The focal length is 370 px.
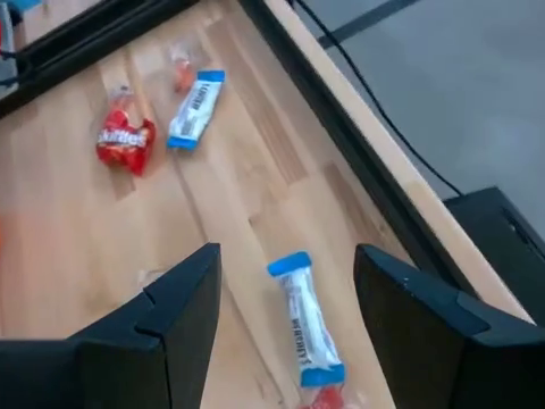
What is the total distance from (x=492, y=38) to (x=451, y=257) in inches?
52.43

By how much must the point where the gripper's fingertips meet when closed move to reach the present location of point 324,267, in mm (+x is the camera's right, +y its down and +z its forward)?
(31, 30, 174)

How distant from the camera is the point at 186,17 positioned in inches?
17.13

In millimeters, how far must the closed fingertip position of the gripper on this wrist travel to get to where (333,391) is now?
176

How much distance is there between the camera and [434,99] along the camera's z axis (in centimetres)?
122.2

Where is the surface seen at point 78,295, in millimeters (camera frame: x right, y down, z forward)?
(-175, 82, 328)

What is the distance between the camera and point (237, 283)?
0.969 ft

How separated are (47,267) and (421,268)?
13.12 inches

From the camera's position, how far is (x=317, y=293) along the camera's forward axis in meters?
0.277

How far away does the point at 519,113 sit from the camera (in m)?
1.137

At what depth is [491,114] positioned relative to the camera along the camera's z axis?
115.7cm

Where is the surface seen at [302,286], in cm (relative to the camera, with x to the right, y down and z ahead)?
(2.1, 5.8, 26.1)

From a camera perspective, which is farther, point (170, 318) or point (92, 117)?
point (92, 117)

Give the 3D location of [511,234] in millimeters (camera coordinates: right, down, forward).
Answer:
(370, 47, 579)

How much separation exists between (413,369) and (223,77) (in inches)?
13.40

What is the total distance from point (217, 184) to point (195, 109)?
81mm

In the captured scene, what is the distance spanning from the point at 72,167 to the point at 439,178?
3.339 ft

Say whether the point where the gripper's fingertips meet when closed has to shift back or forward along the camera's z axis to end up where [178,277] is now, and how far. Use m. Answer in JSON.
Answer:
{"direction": "back", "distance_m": 0.028}

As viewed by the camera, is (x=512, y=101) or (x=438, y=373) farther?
(x=512, y=101)

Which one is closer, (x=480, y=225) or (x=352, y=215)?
(x=352, y=215)

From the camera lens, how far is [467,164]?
1.114 meters

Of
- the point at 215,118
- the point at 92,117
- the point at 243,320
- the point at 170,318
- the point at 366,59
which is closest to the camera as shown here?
the point at 170,318

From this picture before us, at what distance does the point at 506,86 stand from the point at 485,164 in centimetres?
28.9

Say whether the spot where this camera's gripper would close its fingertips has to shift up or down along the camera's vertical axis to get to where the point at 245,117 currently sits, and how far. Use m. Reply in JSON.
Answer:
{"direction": "up", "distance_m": 0.102}

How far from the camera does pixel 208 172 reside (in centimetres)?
34.3

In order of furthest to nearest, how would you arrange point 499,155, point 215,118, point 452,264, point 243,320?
1. point 499,155
2. point 215,118
3. point 243,320
4. point 452,264

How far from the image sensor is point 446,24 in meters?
1.327
